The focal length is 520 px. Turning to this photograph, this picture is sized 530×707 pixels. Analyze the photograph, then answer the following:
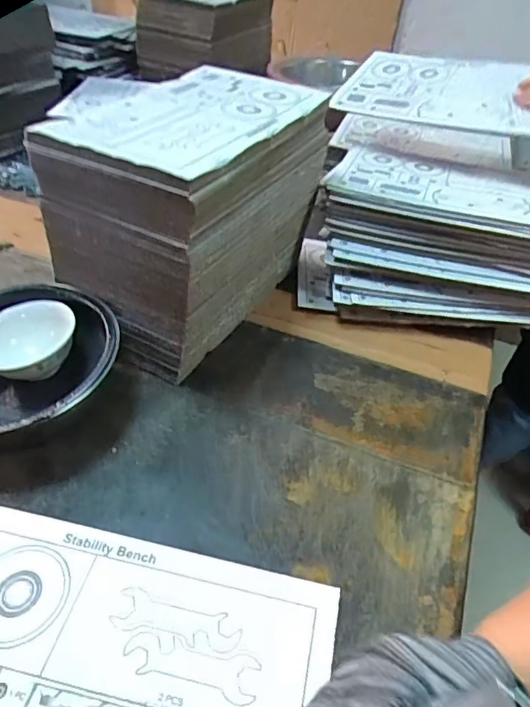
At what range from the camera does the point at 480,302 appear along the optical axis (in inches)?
32.04

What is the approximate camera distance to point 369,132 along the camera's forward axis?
1.18 metres

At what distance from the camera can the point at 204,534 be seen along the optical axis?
56.8cm

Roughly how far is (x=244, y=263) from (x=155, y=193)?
20.6 centimetres

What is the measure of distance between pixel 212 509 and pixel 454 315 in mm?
496

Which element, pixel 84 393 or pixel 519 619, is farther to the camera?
pixel 84 393

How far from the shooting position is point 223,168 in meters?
0.57

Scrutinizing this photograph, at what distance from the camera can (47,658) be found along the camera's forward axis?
1.174 ft

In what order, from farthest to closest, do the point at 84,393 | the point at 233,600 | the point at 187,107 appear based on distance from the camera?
the point at 187,107, the point at 84,393, the point at 233,600

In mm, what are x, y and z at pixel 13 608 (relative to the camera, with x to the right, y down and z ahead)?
(-185, 188, 380)

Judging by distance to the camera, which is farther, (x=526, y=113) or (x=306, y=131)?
(x=526, y=113)

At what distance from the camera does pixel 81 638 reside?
369 mm

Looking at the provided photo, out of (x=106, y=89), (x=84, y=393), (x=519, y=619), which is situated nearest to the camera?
(x=519, y=619)

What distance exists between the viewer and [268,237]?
0.76m

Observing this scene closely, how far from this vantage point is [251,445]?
0.66 meters

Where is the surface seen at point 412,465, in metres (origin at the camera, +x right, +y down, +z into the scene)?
(0.186, 0.140, 0.649)

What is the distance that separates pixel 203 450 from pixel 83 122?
42.1cm

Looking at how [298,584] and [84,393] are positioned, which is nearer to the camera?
[298,584]

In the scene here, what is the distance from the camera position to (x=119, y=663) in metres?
0.36

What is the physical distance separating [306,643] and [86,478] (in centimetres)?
34.9

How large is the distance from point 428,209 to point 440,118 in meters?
0.21

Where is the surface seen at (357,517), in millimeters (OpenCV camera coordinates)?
(106, 188, 592)

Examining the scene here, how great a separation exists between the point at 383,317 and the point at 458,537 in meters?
0.37
